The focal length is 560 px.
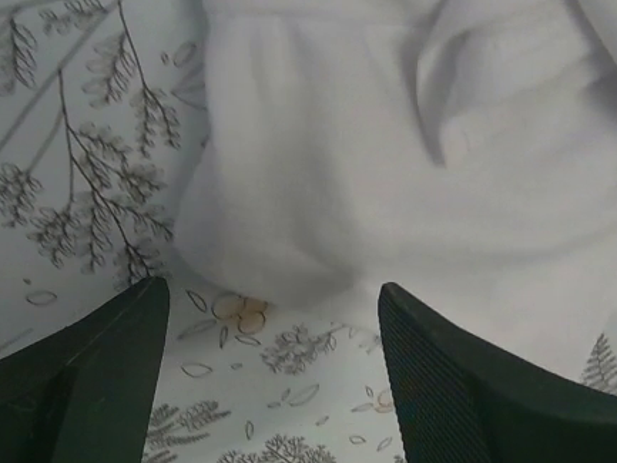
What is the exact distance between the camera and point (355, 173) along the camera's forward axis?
0.156 metres

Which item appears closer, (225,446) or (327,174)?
(327,174)

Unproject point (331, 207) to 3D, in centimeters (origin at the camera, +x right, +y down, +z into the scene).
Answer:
(0.6, -0.7, 15.8)

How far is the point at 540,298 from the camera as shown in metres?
0.203

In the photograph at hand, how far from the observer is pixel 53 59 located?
0.393ft

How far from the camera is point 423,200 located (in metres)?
0.168

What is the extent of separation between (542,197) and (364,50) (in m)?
0.081

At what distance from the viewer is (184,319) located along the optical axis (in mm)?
157

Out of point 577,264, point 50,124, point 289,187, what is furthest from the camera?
point 577,264

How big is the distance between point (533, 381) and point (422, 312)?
0.120ft

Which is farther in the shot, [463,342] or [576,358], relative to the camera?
[576,358]

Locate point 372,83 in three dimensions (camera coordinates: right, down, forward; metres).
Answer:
(0.017, -0.039, 0.148)

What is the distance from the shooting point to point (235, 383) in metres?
0.171

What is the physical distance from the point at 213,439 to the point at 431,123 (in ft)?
0.385

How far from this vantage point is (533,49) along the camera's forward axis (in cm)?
14.3

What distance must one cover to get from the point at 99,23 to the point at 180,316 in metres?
0.079

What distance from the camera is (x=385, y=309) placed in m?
0.141

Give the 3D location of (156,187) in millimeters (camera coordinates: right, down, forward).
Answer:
(-39, -11, 139)

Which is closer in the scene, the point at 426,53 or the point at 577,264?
the point at 426,53

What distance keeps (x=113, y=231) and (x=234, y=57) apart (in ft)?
0.174

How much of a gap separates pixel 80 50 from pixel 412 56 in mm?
83

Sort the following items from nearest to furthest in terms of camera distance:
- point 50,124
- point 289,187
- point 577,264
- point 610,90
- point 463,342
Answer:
point 463,342 → point 50,124 → point 289,187 → point 610,90 → point 577,264

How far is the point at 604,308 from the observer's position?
0.217 meters
